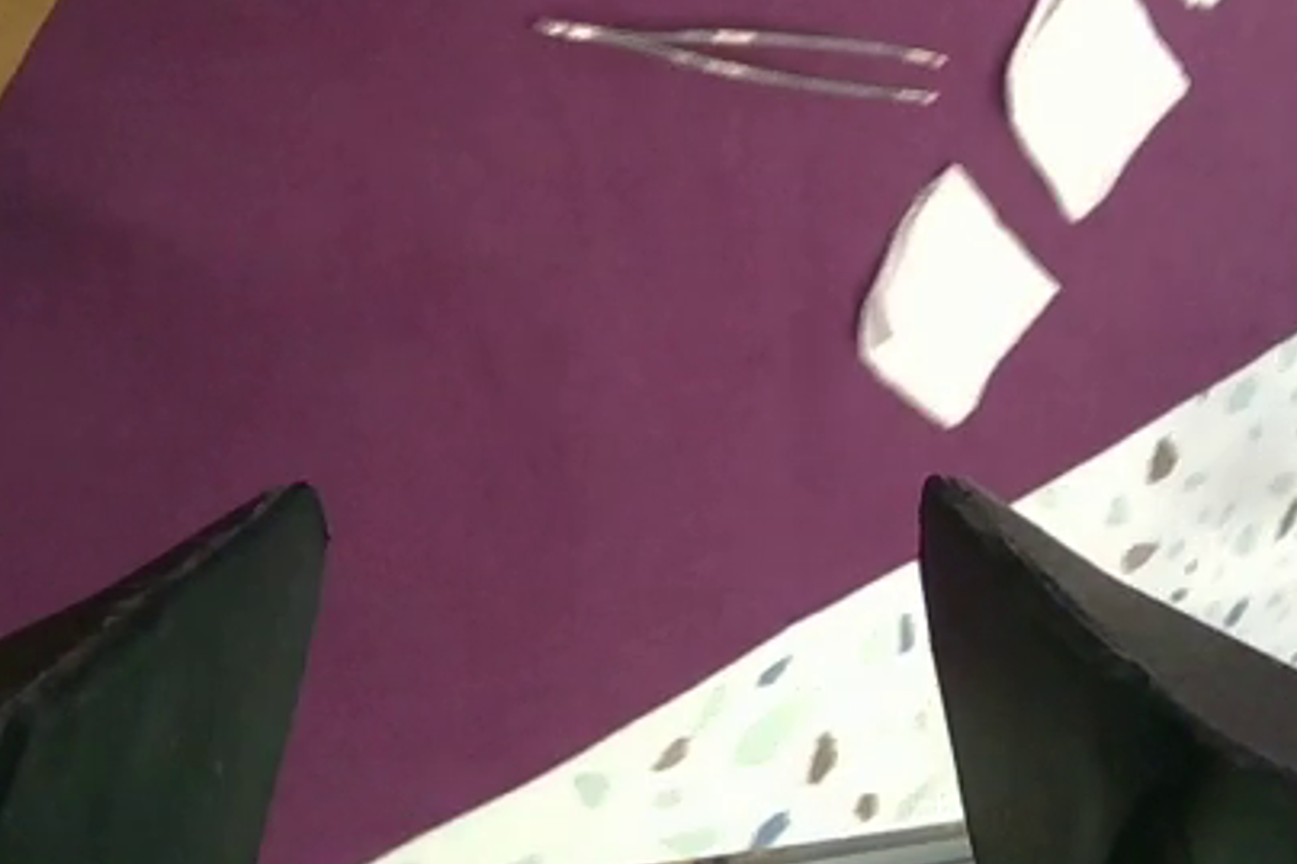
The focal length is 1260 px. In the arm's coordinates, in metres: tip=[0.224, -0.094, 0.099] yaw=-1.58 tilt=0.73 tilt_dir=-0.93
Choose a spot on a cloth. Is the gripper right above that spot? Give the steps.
Cloth: at (290, 216)
Going straight down, the gripper lands at: (340, 262)
Error right in the image: about -0.008 m
Error up in the image: about 0.010 m
Image right, in the arm's axes = (cos(yaw), sin(yaw)) = (cos(-1.58), sin(-1.58)) = (-0.009, -1.000)
Image up, in the arm's axes = (-sin(yaw), cos(yaw)) = (1.000, -0.009)
Move = error right * image right + error up * image up = -0.008 * (-0.009, -1.000) + 0.010 * (1.000, -0.009) = (0.010, 0.008) m
Goal = tip + move = (0.224, -0.094) + (0.010, 0.008) = (0.234, -0.086) m
Distance to move = sqrt(0.010^2 + 0.008^2) = 0.013 m
Lined up (within 0.02 m)? 0.013 < 0.02, so yes
